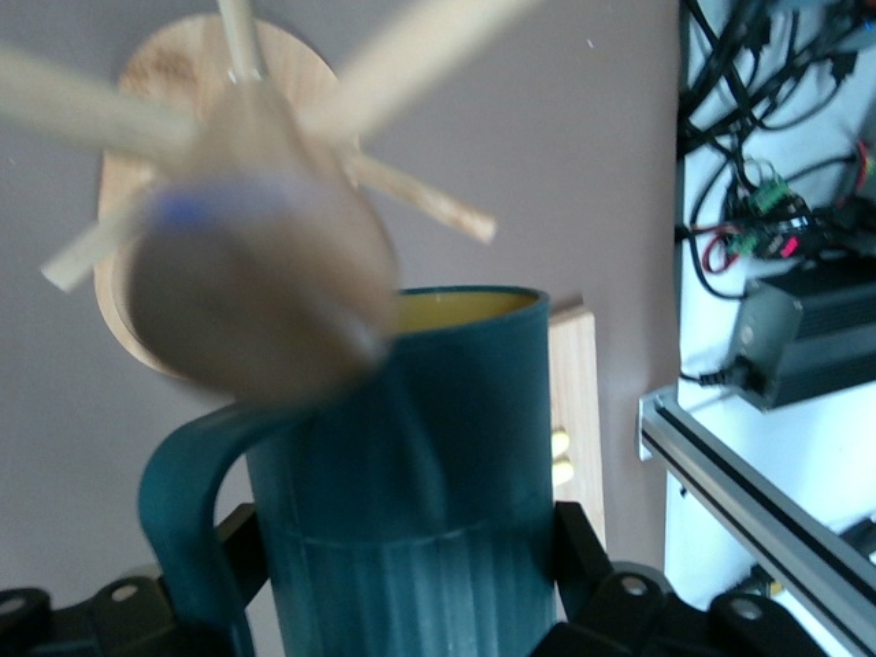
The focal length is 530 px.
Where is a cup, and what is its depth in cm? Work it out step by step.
Pixel: (403, 496)
Opposite edges: (143, 476), (550, 470)
Apparent span = √((550 - 143)² + (476 - 470)²) = 407 px
True span ≈ 8.2 cm
Distance = focal length · true span / apparent span = 530 · 8.2 / 407 = 10.7 cm
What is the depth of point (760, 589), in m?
0.745
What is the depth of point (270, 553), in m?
0.118
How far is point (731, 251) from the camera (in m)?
0.450
